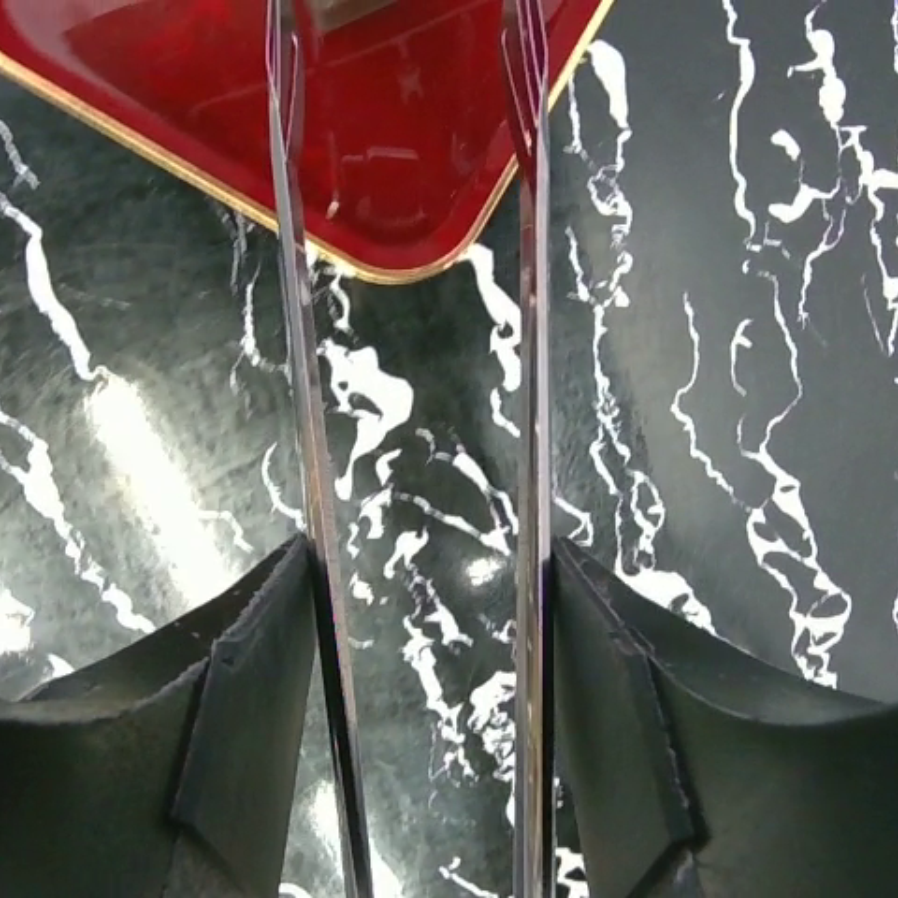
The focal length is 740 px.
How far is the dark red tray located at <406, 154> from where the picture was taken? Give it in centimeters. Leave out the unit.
23.5
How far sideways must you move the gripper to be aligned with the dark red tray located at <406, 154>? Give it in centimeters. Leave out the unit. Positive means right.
-0.8
